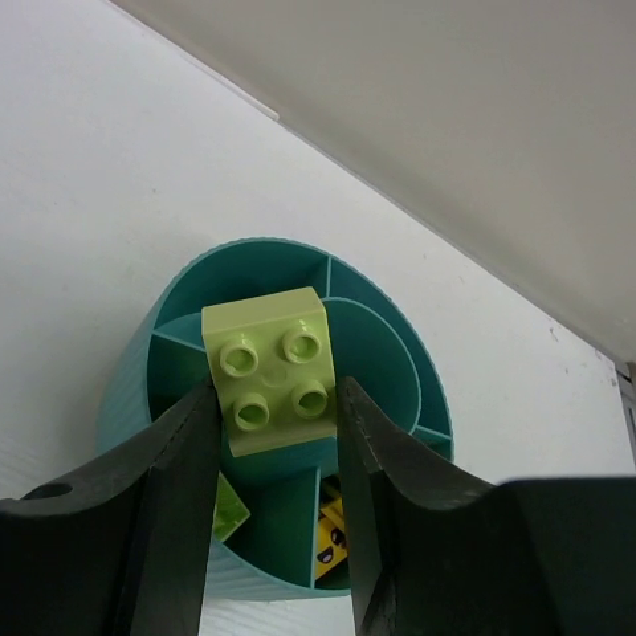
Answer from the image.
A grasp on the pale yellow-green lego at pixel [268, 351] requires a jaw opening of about 3 cm.
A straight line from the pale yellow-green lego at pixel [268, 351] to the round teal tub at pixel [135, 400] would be 7 cm long.
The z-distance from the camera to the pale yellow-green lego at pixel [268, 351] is 13 cm.
